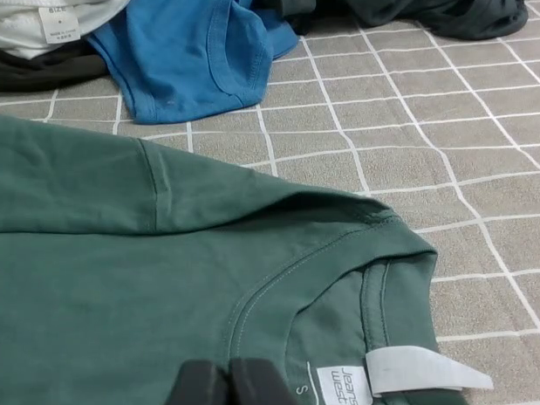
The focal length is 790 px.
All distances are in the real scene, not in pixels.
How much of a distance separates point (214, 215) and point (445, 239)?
118 millimetres

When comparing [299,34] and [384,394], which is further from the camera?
[299,34]

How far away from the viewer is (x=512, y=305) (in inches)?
14.41

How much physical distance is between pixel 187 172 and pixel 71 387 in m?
0.146

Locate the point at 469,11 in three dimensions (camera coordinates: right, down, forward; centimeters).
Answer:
(14.6, -14.0, 60.0)

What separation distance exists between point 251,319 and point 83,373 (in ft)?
0.255

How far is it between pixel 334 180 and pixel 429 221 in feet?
0.201

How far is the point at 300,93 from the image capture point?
0.548m

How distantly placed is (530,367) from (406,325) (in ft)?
0.169

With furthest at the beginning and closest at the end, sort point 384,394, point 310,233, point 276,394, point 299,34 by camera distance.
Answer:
point 299,34 → point 310,233 → point 384,394 → point 276,394

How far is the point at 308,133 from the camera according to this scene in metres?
0.502

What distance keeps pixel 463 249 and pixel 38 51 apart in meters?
0.335

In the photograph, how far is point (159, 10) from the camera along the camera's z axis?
584 millimetres

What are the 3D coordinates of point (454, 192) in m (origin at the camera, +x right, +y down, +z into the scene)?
(0.100, -0.005, 0.443)

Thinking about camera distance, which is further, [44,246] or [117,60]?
[117,60]

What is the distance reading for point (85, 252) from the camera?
0.401 meters

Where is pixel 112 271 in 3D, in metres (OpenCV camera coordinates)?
(-0.078, 0.034, 0.386)

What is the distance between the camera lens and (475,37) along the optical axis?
0.609m

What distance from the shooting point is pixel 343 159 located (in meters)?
0.474

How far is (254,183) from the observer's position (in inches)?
16.38

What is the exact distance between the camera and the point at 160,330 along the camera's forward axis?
35.1cm

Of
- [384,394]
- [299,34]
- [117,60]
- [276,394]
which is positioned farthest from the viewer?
[299,34]

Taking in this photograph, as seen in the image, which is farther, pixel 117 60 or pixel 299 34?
pixel 299 34
